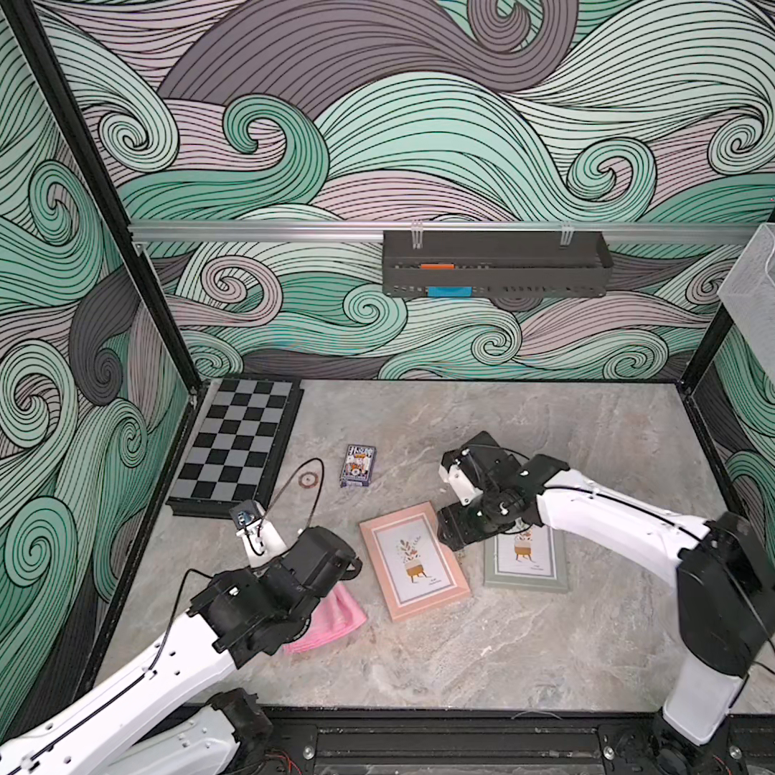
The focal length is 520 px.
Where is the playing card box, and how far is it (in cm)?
(357, 471), 105.1 cm
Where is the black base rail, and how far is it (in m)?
(296, 748), 0.746 m
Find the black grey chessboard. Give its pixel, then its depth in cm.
(242, 423), 111.0 cm
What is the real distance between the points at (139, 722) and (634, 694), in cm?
70.0
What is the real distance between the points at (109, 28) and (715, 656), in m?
1.099
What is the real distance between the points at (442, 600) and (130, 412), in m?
0.697
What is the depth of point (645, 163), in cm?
89.3
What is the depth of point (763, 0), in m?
0.728
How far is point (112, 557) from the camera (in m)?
0.959
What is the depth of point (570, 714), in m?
0.796
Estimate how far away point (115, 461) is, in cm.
96.9
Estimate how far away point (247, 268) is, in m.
1.053
